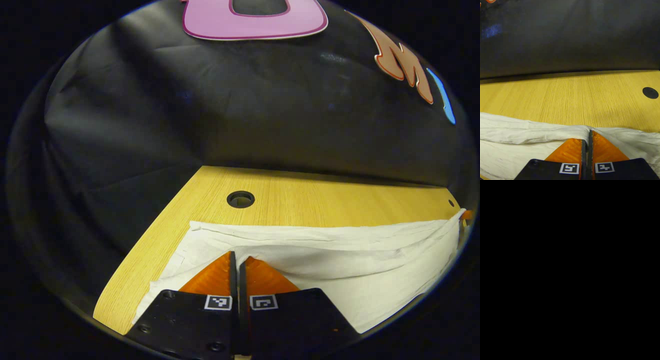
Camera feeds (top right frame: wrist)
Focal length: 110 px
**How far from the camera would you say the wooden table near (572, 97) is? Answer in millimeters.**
approx. 267 millimeters

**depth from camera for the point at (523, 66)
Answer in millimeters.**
approx. 308 millimeters

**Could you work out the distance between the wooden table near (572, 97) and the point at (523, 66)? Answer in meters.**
approx. 0.183 meters

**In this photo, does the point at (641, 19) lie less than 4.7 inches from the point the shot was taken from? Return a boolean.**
false

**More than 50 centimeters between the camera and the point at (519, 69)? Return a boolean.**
false

